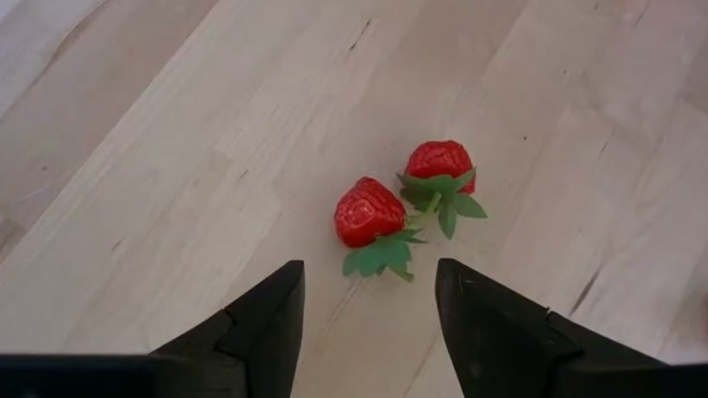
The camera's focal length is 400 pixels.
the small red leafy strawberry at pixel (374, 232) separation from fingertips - 0.058 m
